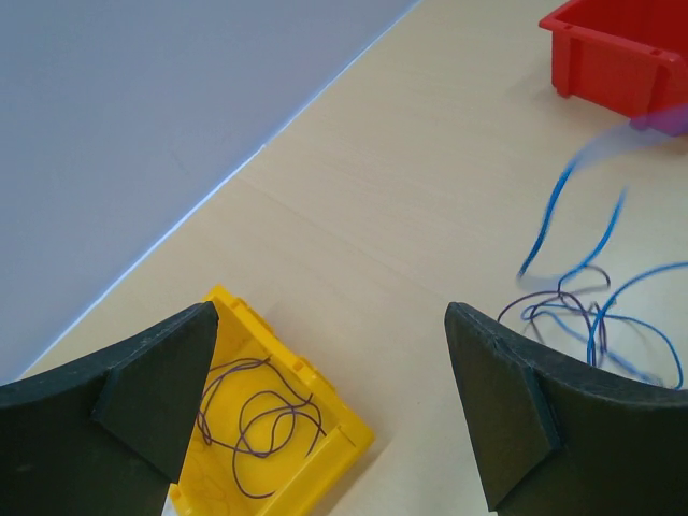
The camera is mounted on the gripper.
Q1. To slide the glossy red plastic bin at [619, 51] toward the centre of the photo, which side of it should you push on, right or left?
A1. right

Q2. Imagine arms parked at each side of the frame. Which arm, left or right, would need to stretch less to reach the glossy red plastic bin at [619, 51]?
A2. right

